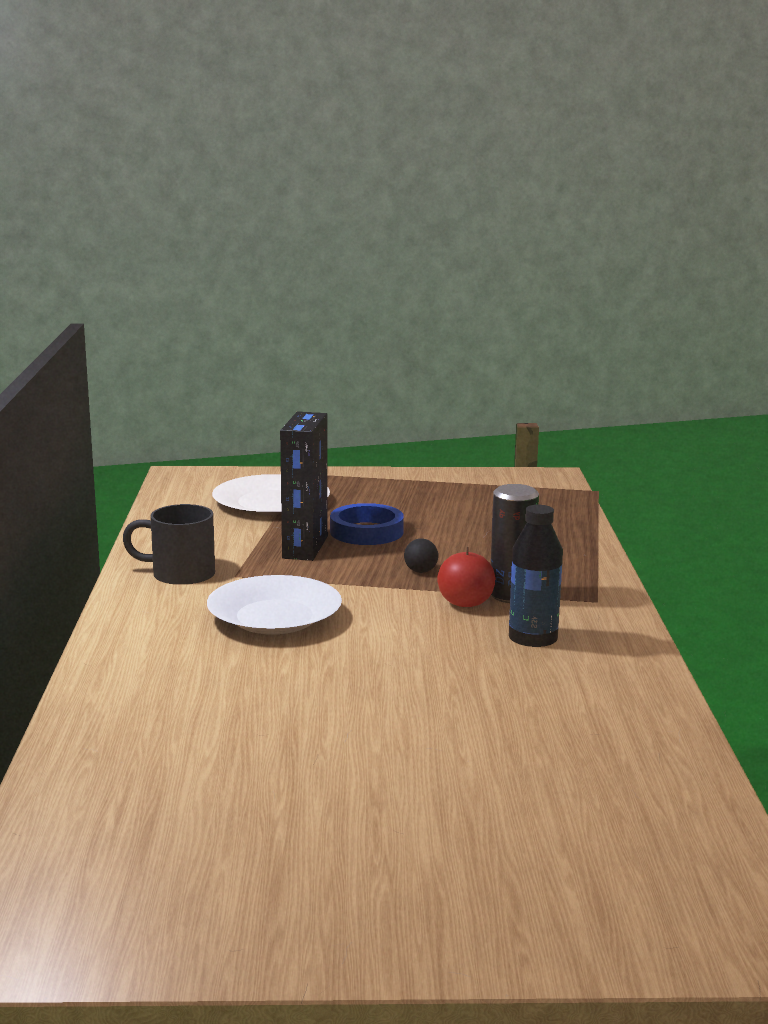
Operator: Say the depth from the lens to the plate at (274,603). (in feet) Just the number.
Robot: 5.1
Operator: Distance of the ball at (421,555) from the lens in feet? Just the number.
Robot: 5.3
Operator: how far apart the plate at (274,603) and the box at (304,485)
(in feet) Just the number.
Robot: 0.6
